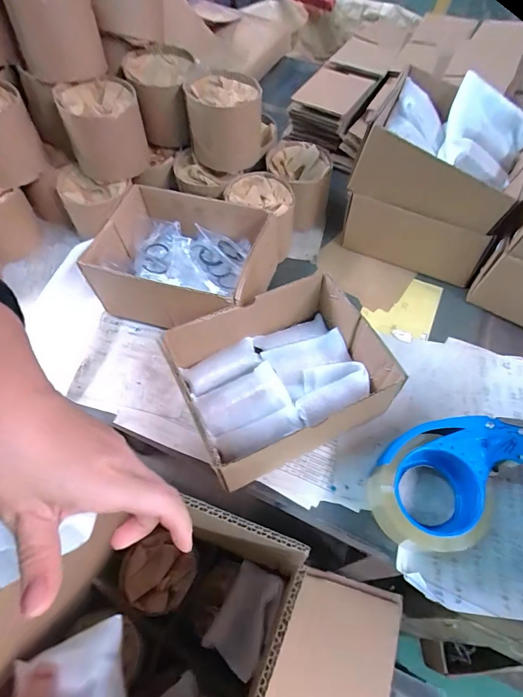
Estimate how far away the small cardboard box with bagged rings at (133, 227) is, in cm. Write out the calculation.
Opposite edges: (79, 259), (278, 259)
True size ~ 24.9 cm
Apparent size = 278 - 79 = 199 px
Focal length ~ 400 px
Distance from the camera = focal length * true size / apparent size = 400 * 24.9 / 199 = 50.1 cm
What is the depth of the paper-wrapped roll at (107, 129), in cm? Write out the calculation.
Opposite edges: (91, 81), (116, 182)
True size ~ 13.5 cm
Apparent size = sqrt((116 - 91)**2 + (182 - 81)**2) = 104 px
Distance from the camera = focal length * true size / apparent size = 400 * 13.5 / 104 = 51.9 cm
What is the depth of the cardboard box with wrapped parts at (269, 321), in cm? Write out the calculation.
Opposite edges: (195, 423), (376, 332)
True size ~ 21.5 cm
Apparent size = sqrt((376 - 195)**2 + (423 - 332)**2) = 203 px
Distance from the camera = focal length * true size / apparent size = 400 * 21.5 / 203 = 42.4 cm
